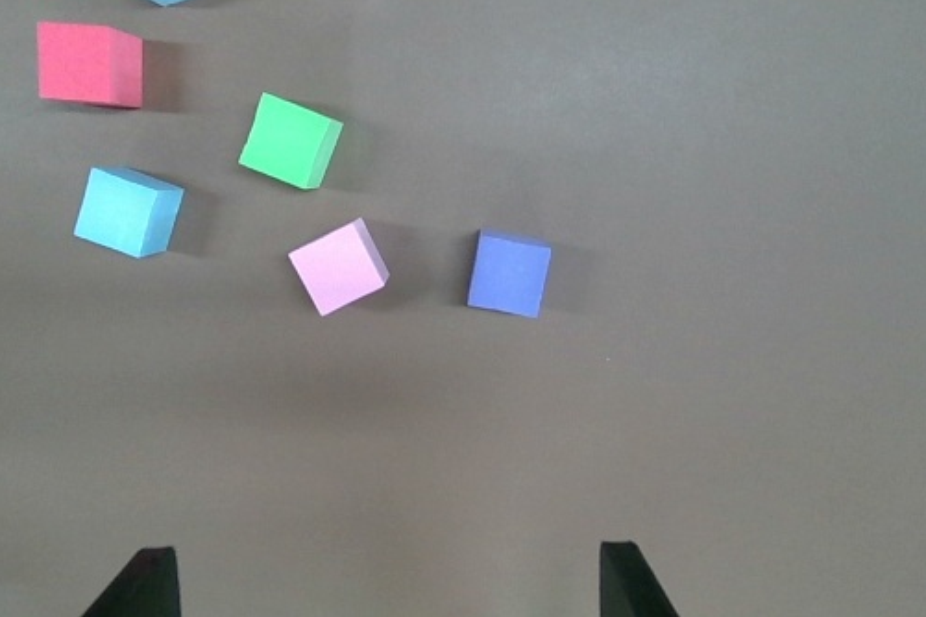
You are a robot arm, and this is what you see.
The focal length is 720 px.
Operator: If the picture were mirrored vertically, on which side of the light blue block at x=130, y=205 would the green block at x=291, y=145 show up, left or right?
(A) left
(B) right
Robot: B
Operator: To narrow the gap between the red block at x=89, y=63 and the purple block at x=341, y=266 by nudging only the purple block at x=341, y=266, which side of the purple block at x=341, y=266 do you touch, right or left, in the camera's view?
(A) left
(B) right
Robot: B
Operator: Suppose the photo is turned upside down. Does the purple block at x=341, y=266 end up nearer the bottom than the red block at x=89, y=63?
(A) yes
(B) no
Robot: B
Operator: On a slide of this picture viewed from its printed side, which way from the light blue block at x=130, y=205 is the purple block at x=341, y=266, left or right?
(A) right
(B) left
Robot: A
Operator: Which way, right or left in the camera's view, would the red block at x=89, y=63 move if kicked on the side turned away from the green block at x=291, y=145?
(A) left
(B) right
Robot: B
